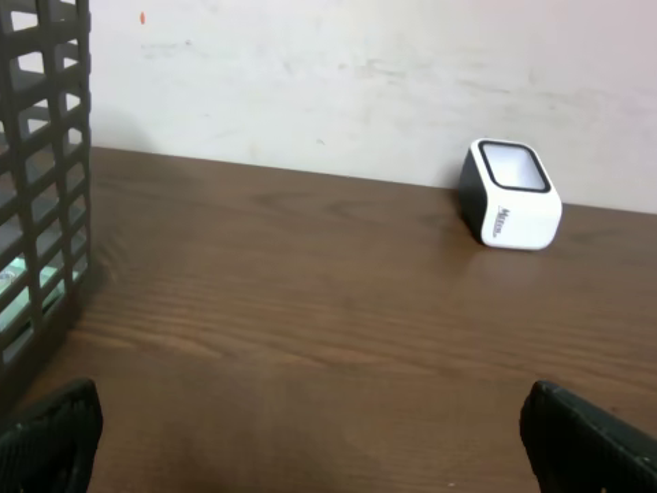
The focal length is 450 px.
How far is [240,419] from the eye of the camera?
282mm

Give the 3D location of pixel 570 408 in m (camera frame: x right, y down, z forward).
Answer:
(0.043, 0.029, 0.081)

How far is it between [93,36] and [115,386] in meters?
0.442

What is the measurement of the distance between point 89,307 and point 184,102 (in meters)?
0.325

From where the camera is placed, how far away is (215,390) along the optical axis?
0.297 m

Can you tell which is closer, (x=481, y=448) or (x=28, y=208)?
(x=28, y=208)

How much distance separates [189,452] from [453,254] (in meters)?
0.340

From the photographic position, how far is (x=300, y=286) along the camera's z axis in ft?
1.335

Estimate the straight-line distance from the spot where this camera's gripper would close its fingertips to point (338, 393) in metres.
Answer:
0.227

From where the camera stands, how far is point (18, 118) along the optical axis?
0.199 meters

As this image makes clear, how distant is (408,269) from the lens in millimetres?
456

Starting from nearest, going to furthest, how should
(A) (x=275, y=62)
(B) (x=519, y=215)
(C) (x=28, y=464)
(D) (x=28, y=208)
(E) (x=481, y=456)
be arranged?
(C) (x=28, y=464) < (D) (x=28, y=208) < (E) (x=481, y=456) < (B) (x=519, y=215) < (A) (x=275, y=62)

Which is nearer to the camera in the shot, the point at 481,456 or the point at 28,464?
the point at 28,464

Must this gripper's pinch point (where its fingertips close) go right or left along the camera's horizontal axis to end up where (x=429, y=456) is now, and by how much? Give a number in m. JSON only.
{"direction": "right", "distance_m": 0.068}

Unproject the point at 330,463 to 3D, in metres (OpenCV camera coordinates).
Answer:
(0.001, 0.130, 0.266)

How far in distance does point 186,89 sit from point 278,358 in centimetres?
39.1

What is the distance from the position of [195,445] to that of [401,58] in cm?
48.3

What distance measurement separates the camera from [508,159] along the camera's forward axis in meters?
0.538

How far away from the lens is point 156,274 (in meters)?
0.389

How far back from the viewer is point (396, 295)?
41.6cm

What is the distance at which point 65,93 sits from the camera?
0.778 feet

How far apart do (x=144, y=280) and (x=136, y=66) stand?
0.310m

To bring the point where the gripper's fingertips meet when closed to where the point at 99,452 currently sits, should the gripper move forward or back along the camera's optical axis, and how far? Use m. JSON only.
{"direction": "forward", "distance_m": 0.153}

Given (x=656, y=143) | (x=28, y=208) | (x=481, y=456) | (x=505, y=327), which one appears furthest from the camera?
(x=656, y=143)

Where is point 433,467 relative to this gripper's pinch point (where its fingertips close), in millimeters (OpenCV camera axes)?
(69, 102, 179)

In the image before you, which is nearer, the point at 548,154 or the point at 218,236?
the point at 218,236

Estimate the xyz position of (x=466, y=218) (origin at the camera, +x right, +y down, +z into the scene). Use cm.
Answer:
(17.2, -3.5, 56.8)
